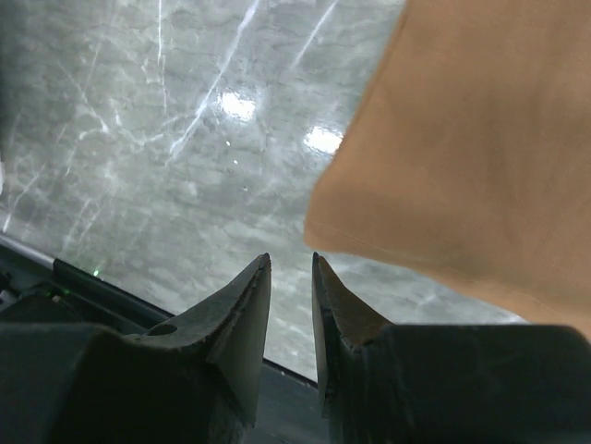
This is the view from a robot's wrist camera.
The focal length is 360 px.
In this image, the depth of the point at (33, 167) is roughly 9.6 in.
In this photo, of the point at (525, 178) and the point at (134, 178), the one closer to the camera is the point at (525, 178).
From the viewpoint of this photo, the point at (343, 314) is 3.4 in away.
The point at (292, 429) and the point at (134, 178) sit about 8.4 in from each other.
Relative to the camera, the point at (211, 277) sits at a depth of 9.4 in.
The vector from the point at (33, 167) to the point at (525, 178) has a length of 11.7 in.
